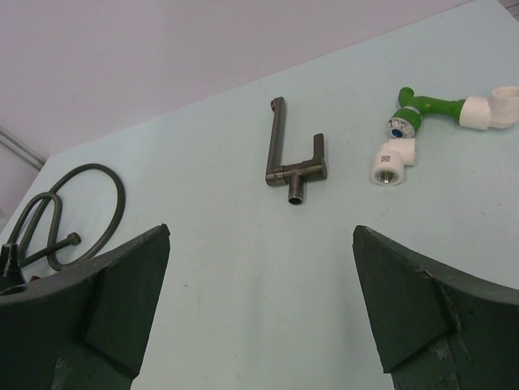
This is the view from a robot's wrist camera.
Operator: If the white elbow fitting at (x=395, y=154) were pushed directly away from the centre of the photo, which way would it move in the image, left or right?
Robot: Right
Operator: Starting from the middle of the photo, should the arm slide right or left to touch the green faucet at (x=404, y=123)?
Robot: Right
